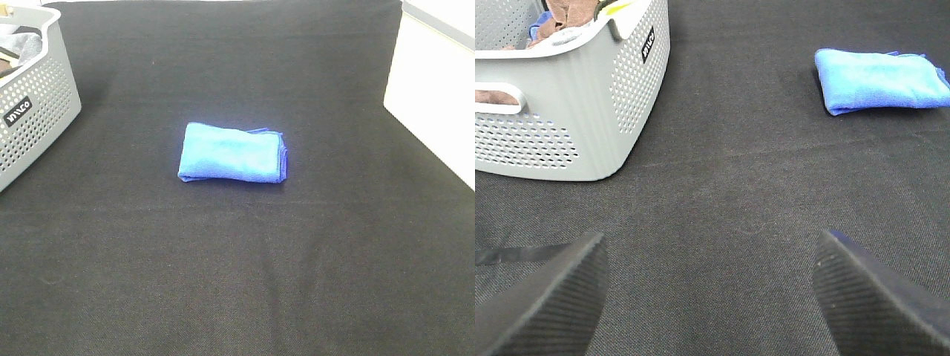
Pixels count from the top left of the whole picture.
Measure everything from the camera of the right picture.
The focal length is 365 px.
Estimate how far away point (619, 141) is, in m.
0.435
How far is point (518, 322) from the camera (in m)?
0.069
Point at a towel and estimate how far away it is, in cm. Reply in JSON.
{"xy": [879, 79], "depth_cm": 51.0}
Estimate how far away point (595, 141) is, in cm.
40.1
